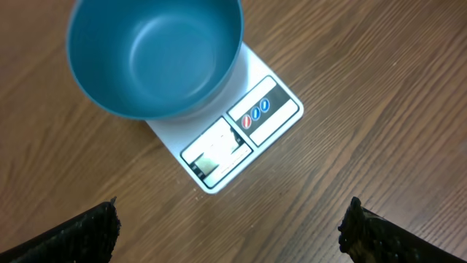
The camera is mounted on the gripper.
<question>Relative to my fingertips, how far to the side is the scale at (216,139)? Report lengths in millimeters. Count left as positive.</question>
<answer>21</answer>
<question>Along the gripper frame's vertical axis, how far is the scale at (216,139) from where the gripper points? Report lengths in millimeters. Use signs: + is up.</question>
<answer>-57</answer>
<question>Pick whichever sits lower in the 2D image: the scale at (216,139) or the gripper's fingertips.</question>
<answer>the gripper's fingertips</answer>
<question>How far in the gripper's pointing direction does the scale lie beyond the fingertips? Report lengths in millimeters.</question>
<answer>174</answer>
